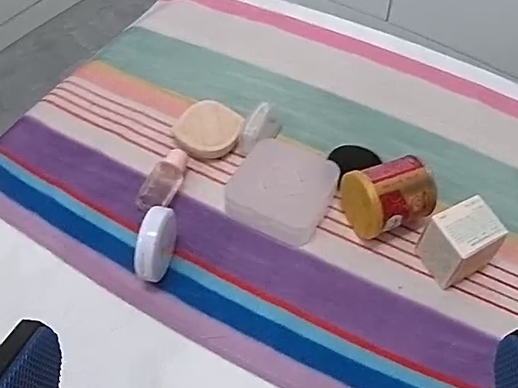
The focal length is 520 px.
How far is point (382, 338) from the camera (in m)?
0.37
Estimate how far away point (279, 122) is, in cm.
51.0
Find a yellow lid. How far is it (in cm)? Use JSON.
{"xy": [364, 207], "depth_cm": 40.7}
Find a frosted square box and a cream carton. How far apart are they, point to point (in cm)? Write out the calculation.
Frosted square box: at (282, 192), depth: about 42.8 cm
Cream carton: at (462, 239), depth: about 37.3 cm
Offset across the image: about 13.9 cm
Depth offset = 42.8 - 37.3 = 5.5 cm
Total distance = sqrt(offset across the image^2 + depth offset^2) = sqrt(13.9^2 + 5.5^2) = 14.9 cm
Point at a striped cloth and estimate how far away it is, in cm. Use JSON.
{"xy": [256, 289], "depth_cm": 39.7}
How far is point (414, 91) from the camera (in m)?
0.56
